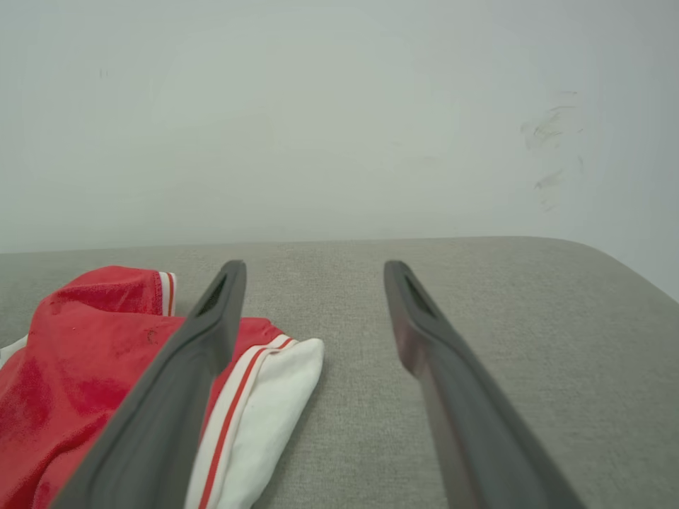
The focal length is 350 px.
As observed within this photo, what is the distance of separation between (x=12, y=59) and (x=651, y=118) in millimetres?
1097

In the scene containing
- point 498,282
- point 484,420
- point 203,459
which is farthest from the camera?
point 498,282

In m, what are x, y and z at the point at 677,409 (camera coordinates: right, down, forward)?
(0.231, 0.106, 0.241)

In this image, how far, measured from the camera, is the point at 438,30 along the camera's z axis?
20.85 inches

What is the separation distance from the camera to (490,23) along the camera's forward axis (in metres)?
0.526

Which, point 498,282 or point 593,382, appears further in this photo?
point 498,282

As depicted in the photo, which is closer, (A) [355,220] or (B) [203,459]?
(B) [203,459]

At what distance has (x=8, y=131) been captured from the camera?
0.585 metres

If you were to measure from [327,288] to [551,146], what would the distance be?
1.615 ft

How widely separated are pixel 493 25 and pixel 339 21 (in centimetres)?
23.3

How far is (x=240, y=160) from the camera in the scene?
614 millimetres

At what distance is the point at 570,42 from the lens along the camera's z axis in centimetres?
53.6

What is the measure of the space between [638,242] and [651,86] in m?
0.279

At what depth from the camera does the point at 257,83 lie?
1.831 feet

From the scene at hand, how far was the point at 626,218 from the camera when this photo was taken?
657 mm

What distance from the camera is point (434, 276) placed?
38.8 cm

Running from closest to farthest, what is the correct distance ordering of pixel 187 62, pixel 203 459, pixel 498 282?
pixel 203 459, pixel 498 282, pixel 187 62

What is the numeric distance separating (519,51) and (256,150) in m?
0.451

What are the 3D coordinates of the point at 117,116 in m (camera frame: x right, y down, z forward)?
(-0.399, -0.250, 0.577)

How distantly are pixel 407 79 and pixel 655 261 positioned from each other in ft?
1.972

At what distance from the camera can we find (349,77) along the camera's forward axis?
0.557m

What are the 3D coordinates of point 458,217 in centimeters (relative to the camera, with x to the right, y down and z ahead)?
(22.1, -7.0, 66.2)
